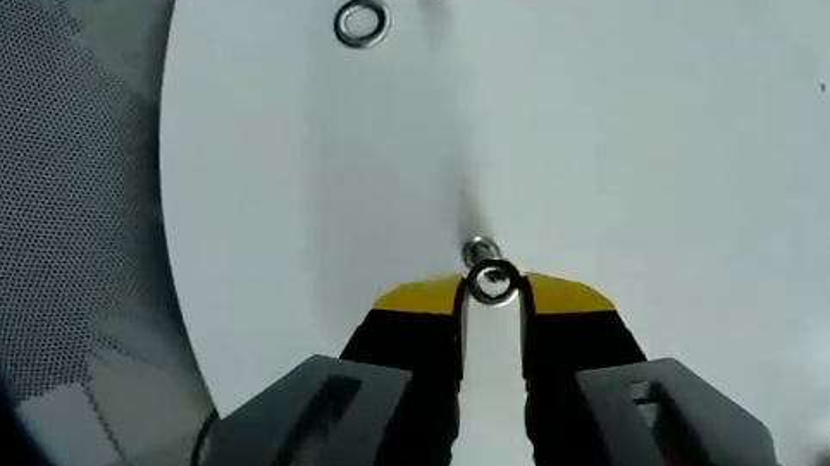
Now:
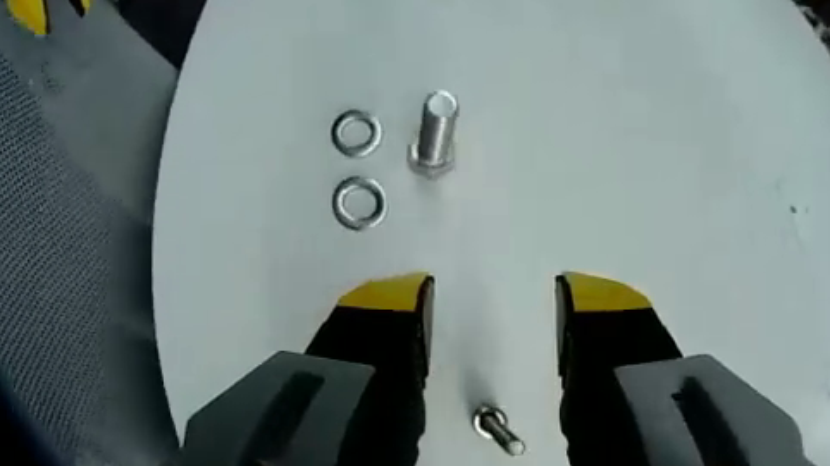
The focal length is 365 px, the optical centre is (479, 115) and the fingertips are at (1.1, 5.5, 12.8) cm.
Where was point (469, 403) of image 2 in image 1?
[461, 233]
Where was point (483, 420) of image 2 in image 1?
[474, 250]
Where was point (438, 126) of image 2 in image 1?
out of view
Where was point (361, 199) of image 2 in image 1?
[364, 18]
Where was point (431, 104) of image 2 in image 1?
out of view
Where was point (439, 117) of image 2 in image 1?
out of view
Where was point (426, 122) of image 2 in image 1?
out of view
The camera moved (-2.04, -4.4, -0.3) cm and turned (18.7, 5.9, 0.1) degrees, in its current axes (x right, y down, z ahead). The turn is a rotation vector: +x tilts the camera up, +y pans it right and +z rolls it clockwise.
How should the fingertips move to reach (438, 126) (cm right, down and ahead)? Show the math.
Same point in image 1: out of view, so can't triangulate
Depth by eye ≈ 19.9 cm
Right of the camera = (x − centre x) × depth / focal length = (438 − 479) × 19.9 / 365 = -2.2 cm
Down from the camera = (y − centre y) × depth / focal length = (126 − 115) × 19.9 / 365 = 0.6 cm
From the fingertips = (right, down, depth) − fingertips = (-2.2, 0.6, 19.9) − (1.1, 5.5, 12.8) = (-3.3, -4.9, 7.1) cm
If I closed now, would that point be between the fingertips? no
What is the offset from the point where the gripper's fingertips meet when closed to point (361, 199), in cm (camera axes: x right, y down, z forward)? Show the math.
Same point in image 1: (364, 18)
Lens distortion: too large to triangulate
Depth by eye ≈ 22.3 cm
Right of the camera ≈ -7.6 cm
Down from the camera ≈ 5.5 cm
From the fingertips = (right, down, depth) − fingertips = (-7.6, 5.5, 22.3) − (1.1, 5.5, 12.8) = (-8.7, 0.0, 9.5) cm
If I closed now, would that point be between the fingertips? no
